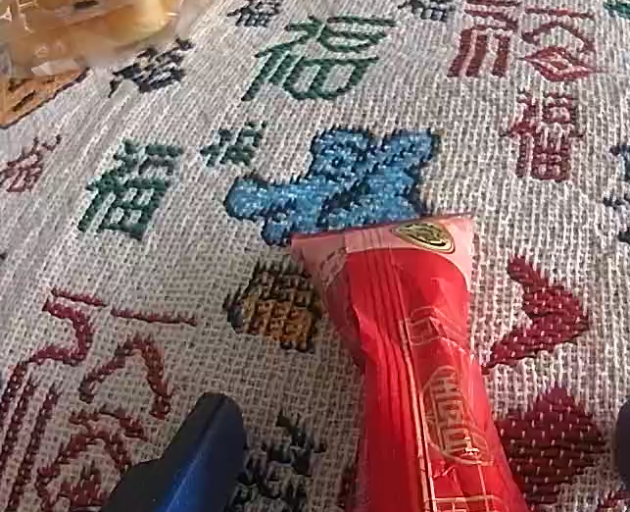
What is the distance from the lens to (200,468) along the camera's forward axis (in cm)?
9.4

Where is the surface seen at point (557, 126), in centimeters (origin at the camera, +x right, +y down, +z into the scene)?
(6.8, -3.7, 16.0)

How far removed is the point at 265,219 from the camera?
0.519 feet

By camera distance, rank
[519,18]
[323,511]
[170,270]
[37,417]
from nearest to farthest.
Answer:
[323,511], [37,417], [170,270], [519,18]

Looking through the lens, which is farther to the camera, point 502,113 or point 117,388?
point 502,113

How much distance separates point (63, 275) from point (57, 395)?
1.42 inches

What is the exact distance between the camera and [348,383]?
127mm

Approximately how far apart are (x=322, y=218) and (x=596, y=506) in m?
0.096

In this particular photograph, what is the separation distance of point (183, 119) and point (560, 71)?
0.397 feet

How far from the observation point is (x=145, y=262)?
157 mm

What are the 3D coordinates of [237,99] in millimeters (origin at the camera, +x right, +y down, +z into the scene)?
(-26, -50, 192)

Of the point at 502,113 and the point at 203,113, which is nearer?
the point at 502,113

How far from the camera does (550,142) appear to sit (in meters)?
0.159

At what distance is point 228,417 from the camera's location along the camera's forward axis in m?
0.109

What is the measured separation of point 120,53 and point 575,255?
0.187 metres

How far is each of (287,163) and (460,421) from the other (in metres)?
0.100

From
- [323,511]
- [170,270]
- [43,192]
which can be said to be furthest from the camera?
[43,192]

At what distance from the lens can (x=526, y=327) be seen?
0.127 m

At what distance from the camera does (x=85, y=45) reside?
20.6 cm

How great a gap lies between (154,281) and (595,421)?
11.0cm

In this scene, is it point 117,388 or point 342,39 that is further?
point 342,39

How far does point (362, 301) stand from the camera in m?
0.113

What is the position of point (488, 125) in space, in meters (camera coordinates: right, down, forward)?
(0.049, -0.038, 0.165)
